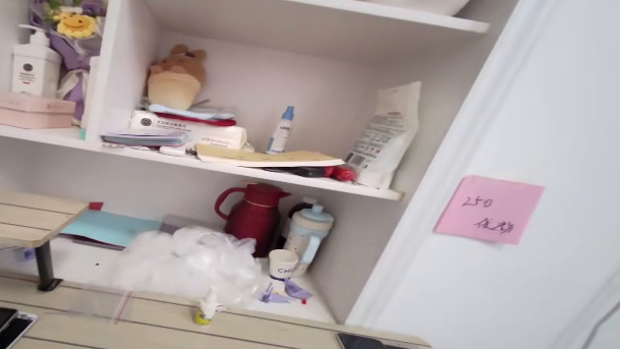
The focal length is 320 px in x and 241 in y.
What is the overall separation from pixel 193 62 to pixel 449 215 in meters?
0.662

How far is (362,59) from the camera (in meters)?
0.881

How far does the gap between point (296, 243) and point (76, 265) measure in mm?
507

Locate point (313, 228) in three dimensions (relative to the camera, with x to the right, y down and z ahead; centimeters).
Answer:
(0.4, 16.6, 79.7)

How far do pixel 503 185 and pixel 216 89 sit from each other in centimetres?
65.3

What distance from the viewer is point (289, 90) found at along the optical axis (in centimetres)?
89.3

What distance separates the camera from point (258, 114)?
0.908m

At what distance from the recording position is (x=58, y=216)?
372mm

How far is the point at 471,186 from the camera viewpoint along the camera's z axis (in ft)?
2.133

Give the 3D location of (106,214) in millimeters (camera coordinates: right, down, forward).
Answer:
(-582, 160, 825)

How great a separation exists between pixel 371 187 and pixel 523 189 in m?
0.235

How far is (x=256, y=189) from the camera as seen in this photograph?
85.7 cm

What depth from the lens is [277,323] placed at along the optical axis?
2.005 feet

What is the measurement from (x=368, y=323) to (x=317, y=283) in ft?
0.608

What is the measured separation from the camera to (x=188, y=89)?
0.699 m

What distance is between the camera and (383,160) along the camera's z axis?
0.637 metres

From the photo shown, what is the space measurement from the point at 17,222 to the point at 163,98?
1.515 ft

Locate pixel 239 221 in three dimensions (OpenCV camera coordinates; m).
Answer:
(-0.183, 0.164, 0.847)
